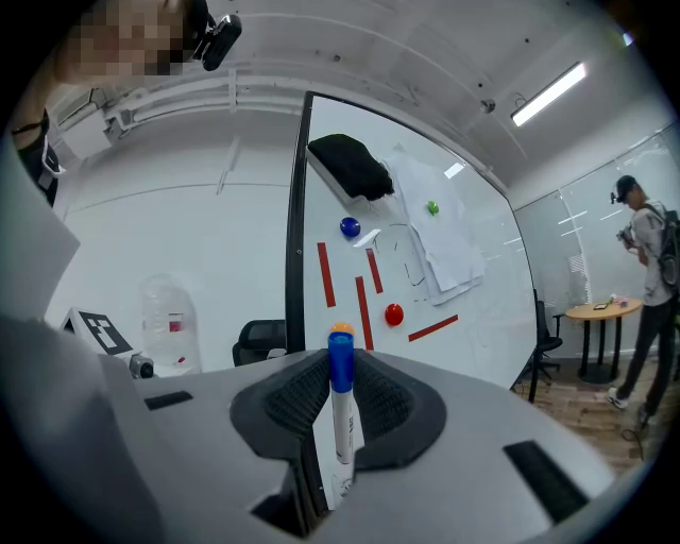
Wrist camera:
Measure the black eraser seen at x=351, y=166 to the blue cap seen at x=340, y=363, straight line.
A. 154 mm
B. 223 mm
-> B.
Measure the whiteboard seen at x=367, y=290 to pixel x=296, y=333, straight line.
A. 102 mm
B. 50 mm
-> A.
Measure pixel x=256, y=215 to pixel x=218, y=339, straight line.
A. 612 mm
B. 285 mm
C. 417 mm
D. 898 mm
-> D.
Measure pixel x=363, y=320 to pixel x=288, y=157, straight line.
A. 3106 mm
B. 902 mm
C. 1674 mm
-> C.
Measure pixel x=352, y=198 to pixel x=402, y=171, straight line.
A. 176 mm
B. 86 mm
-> A.
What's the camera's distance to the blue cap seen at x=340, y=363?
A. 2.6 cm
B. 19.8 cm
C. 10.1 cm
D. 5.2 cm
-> C.
